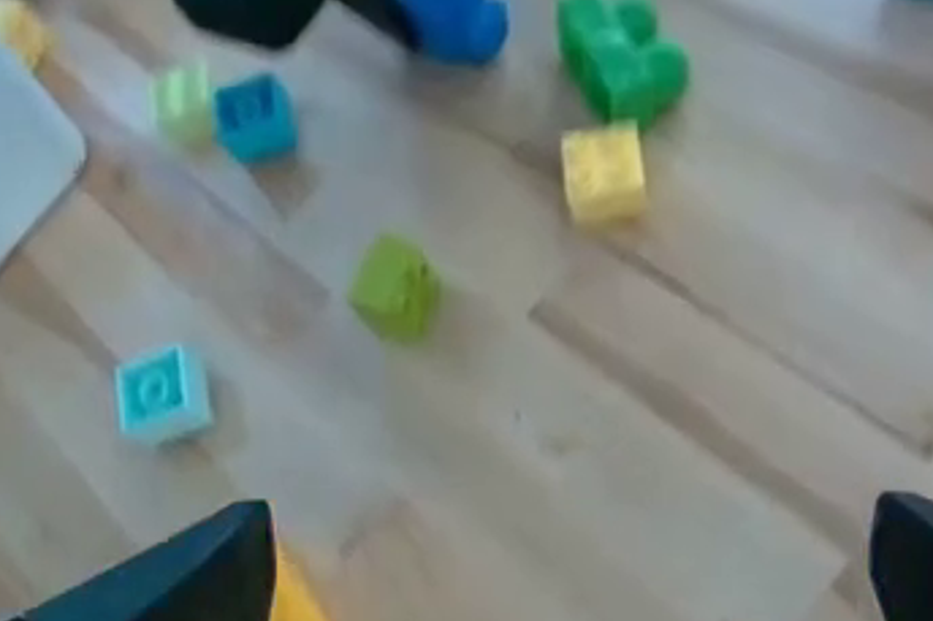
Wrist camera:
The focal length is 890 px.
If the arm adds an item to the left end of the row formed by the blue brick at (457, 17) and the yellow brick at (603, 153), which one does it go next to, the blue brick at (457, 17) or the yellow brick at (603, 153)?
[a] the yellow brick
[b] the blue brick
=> b
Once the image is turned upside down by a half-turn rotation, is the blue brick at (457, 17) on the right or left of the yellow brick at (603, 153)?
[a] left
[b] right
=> b
